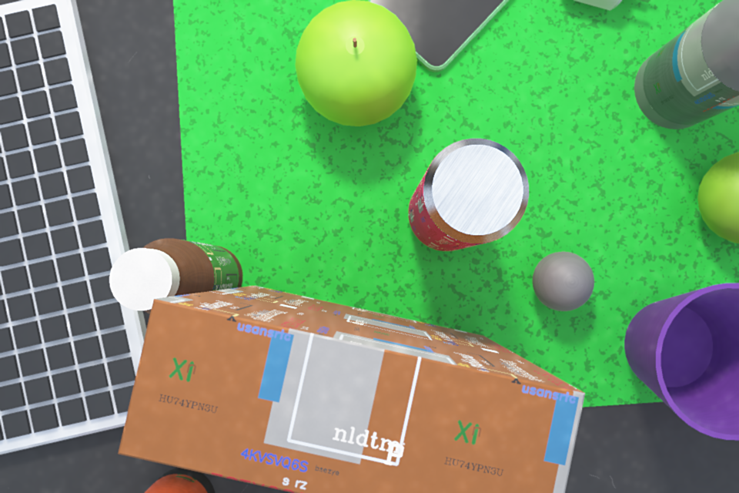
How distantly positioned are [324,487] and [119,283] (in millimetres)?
146

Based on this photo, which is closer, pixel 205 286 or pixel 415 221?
pixel 205 286

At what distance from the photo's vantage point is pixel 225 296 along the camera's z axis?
317 millimetres

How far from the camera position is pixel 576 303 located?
1.369ft

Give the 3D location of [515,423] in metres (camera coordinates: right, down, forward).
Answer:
(0.054, 0.065, 0.237)

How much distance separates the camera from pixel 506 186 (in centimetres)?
31.9

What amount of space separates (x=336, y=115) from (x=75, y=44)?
0.193 metres

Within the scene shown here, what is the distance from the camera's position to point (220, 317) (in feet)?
0.783

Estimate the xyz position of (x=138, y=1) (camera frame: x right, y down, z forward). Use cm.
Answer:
(-16.4, -17.4, 46.0)

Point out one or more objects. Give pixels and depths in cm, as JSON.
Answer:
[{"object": "ball", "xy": [563, 281], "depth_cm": 41.2}, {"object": "can", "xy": [469, 196], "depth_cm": 31.9}]

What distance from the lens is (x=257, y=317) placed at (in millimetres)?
252

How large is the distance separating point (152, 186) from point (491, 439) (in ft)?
1.033

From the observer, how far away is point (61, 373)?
1.420 ft

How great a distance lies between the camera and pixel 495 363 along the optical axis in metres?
0.277

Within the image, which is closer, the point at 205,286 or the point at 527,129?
the point at 205,286

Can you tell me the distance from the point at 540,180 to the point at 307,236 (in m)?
0.168

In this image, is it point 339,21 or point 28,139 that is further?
point 28,139

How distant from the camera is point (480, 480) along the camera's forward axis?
9.31 inches
